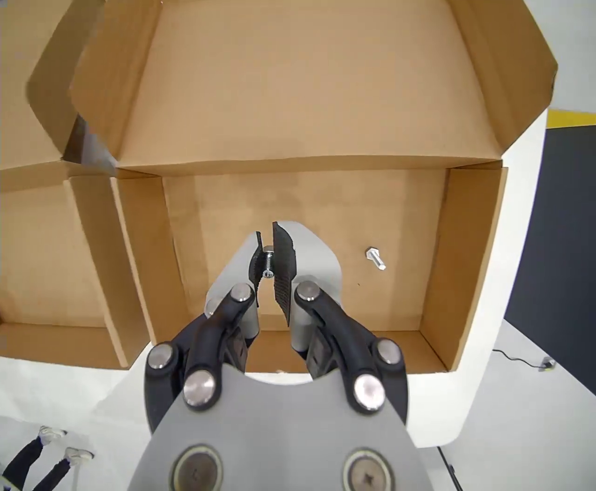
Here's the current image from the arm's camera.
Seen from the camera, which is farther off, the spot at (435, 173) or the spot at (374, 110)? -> The spot at (435, 173), I'd say.
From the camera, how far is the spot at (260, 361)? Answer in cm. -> It's roughly 24.6 cm from the lens.
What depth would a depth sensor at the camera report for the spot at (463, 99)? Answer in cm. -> 16.5 cm.
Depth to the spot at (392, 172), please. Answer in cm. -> About 22.4 cm.
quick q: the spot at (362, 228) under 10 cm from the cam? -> No
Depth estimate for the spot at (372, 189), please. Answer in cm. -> I'd estimate 23.1 cm.
